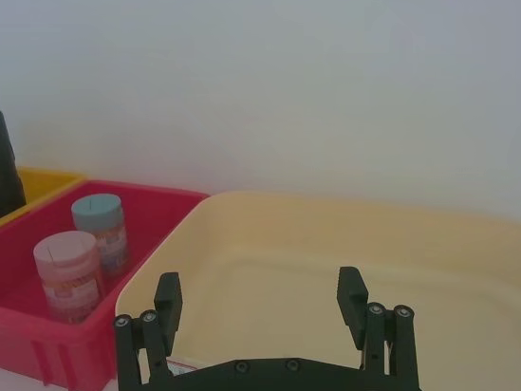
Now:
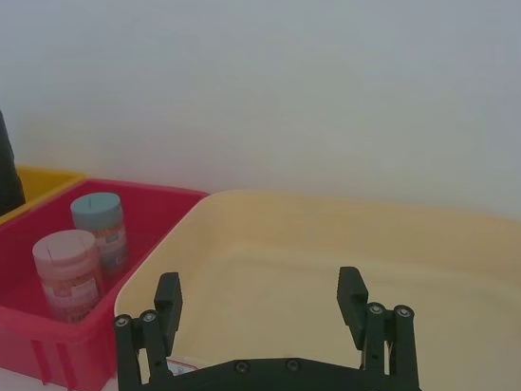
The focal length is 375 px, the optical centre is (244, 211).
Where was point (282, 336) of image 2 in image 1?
[282, 337]
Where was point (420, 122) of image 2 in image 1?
[420, 124]
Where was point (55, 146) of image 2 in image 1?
[56, 147]
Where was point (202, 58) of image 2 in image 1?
[202, 60]
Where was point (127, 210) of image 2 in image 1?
[128, 211]
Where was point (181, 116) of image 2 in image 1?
[182, 117]
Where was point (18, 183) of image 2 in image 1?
[19, 184]
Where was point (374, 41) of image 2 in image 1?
[373, 42]
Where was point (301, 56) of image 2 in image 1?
[301, 58]
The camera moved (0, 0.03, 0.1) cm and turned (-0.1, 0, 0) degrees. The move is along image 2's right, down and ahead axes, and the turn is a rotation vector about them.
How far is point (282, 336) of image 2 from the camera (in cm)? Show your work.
In image 1: (282, 337)
Lens distortion: small
Without the rotation = (282, 337) rotated by (0.1, 0, 0) degrees = (282, 336)
Shift in x = 282 − 282 = 0 px, too small to triangulate
Depth by eye ≈ 33.3 cm
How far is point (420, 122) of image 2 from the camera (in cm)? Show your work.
In image 1: (420, 124)
Lens distortion: small
Without the rotation = (420, 124) rotated by (0.1, 0, 0) degrees = (420, 123)
Shift in y = 123 − 122 = 1 px, too small to triangulate
Depth by eye ≈ 37.3 cm
